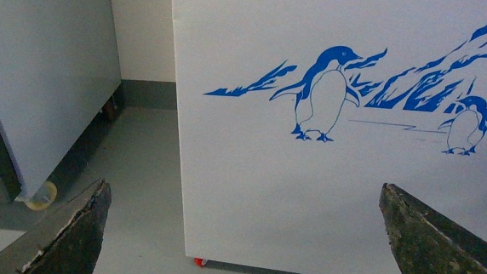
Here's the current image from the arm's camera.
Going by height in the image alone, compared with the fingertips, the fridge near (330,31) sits higher.
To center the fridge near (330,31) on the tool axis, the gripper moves 116 mm to the right and 28 mm down.
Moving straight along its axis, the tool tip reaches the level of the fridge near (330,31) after 284 mm.
